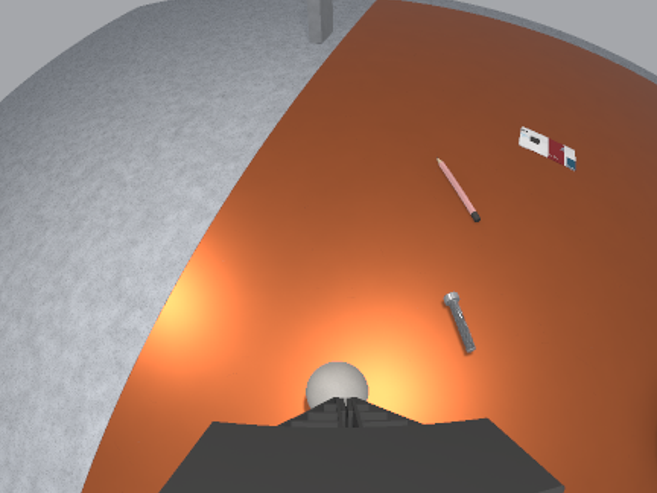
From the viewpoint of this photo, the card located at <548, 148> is 39.2 cm away.
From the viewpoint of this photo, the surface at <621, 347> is 22.8 cm away.
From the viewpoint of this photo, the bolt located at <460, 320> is 24.5 cm away.
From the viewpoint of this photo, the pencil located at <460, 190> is 33.0 cm away.
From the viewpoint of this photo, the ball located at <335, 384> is 19.0 cm away.
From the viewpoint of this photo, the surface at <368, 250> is 29.6 cm away.
